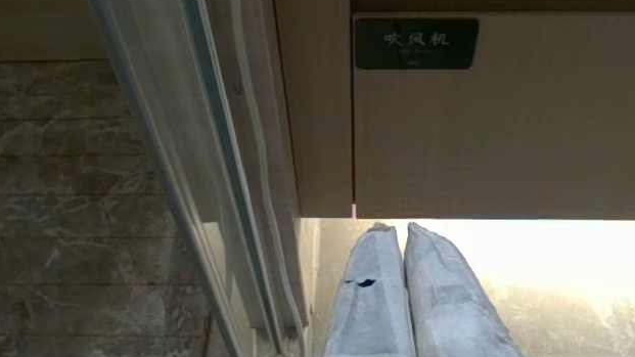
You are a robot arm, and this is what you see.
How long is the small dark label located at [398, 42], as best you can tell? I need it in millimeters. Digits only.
92
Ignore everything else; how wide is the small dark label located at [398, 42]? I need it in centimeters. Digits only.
4.0
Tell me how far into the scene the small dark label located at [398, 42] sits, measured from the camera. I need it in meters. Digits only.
0.512
